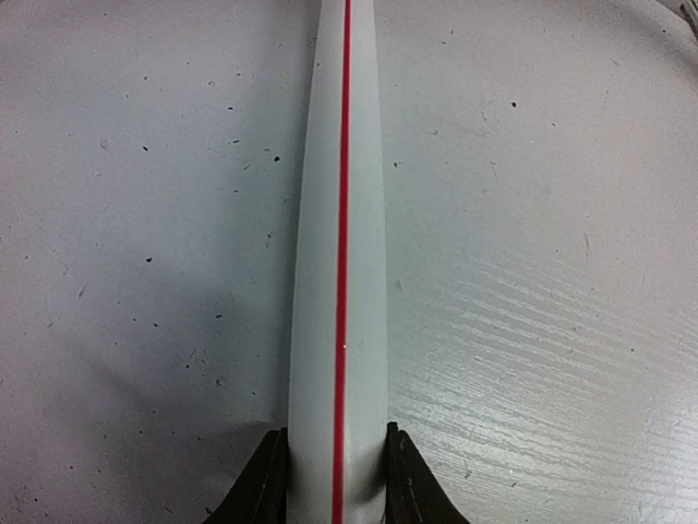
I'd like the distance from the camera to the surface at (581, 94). approx. 0.152m
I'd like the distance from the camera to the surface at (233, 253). approx. 0.117m
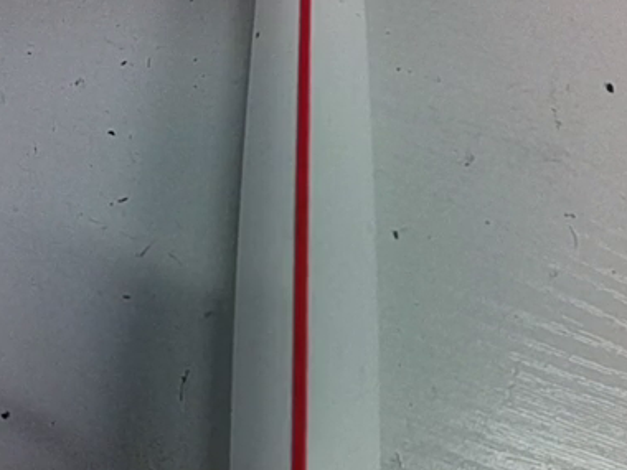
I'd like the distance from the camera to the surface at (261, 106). approx. 0.123m
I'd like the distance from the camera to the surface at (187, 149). approx. 0.124m
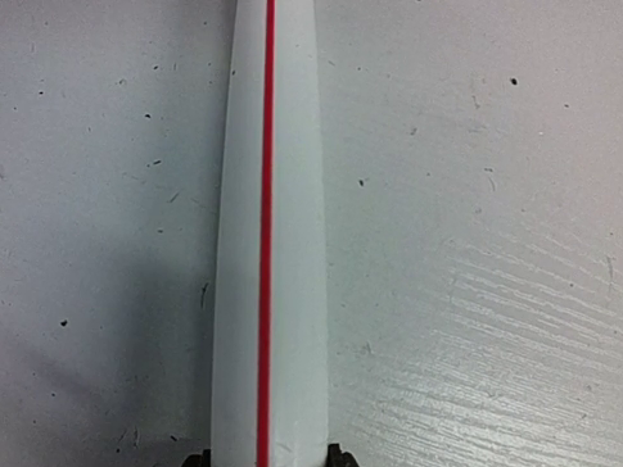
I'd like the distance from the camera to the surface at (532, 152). approx. 0.122m
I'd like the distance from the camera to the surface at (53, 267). approx. 0.113m
